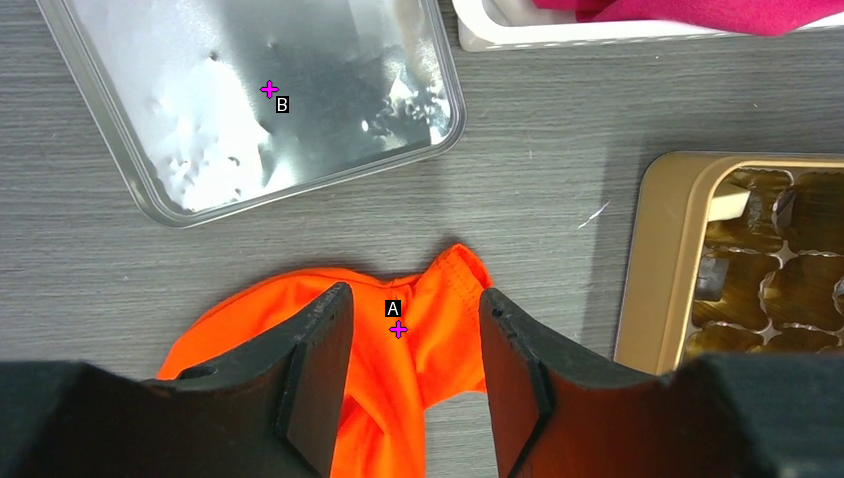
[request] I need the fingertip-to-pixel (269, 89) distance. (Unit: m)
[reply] 0.151 m
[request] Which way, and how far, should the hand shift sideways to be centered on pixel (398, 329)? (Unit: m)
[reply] Left 0.011 m
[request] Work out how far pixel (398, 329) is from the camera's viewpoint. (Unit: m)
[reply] 0.251 m
